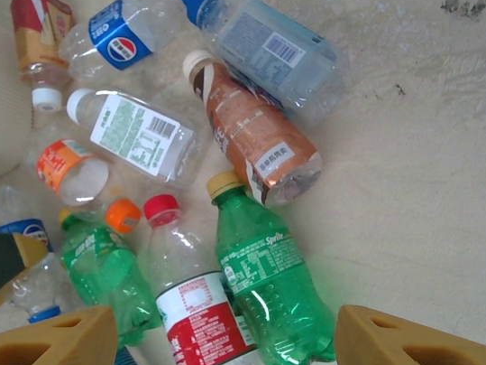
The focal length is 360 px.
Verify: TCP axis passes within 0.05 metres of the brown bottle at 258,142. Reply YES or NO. YES
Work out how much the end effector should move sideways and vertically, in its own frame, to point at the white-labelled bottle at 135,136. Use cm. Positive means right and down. [-8.6, 3.0]
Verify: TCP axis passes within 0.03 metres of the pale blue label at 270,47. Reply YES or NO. NO
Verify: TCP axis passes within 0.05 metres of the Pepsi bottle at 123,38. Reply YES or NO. NO
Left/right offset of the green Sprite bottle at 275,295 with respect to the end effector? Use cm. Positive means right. 3.4
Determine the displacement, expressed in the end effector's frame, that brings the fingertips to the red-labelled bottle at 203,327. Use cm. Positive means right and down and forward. [-1.7, 13.0, 11.8]
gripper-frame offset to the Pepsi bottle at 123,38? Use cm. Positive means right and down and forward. [-10.2, -5.3, 30.5]
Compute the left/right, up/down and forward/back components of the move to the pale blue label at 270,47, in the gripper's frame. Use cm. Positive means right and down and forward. [3.3, -5.0, 22.4]
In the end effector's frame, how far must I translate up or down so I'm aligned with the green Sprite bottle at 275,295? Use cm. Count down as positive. 10.2
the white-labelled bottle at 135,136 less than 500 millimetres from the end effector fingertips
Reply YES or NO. YES
